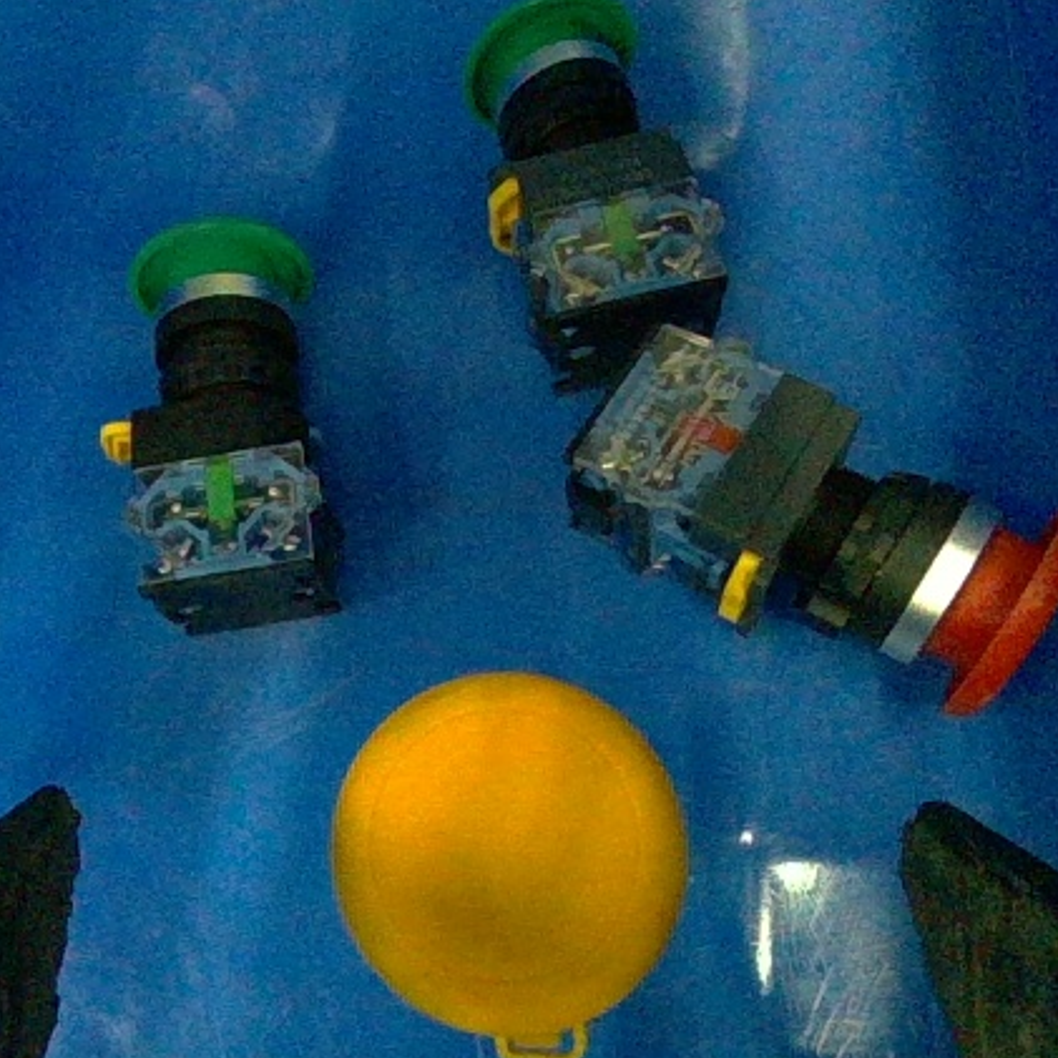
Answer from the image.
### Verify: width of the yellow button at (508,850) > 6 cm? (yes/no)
No.

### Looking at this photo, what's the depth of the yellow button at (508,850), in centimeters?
10.0 cm.

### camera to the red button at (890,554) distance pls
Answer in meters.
0.153 m.

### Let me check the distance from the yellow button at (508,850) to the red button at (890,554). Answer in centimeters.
9.0 cm.

